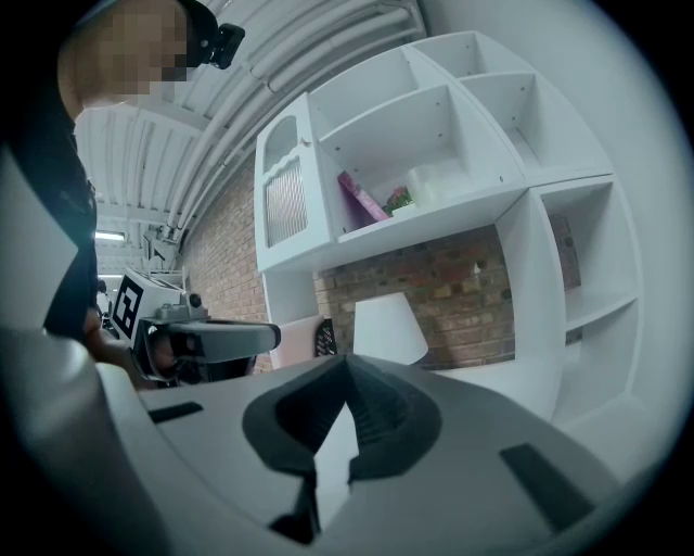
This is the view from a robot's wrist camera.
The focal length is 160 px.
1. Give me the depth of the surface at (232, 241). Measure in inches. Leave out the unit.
47.3
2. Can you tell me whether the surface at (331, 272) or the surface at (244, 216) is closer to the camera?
surface at (331, 272)
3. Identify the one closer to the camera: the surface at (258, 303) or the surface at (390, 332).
surface at (390, 332)
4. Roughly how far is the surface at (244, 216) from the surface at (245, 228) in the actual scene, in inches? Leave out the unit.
4.3
